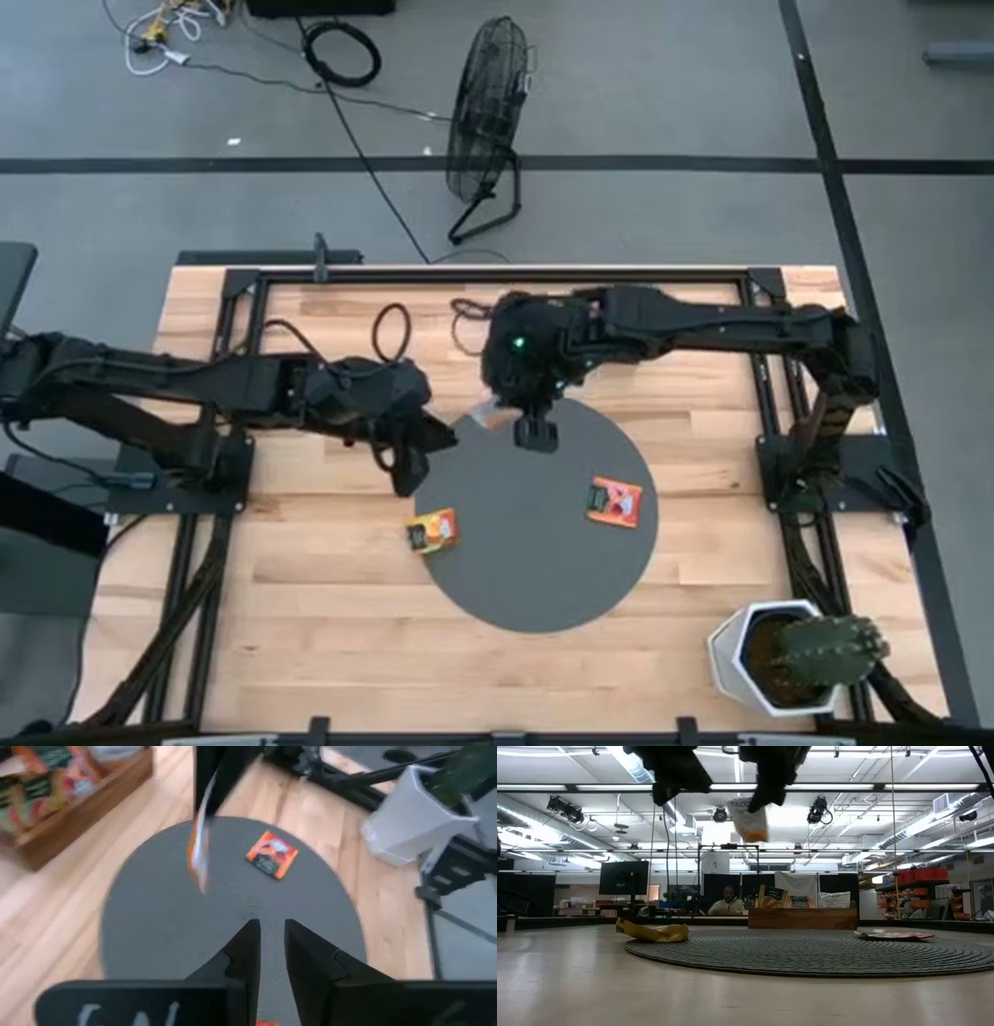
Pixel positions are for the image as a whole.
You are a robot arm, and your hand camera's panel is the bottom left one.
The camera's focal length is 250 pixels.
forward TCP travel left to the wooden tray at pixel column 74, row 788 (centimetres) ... 25.2
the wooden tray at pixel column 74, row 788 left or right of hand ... left
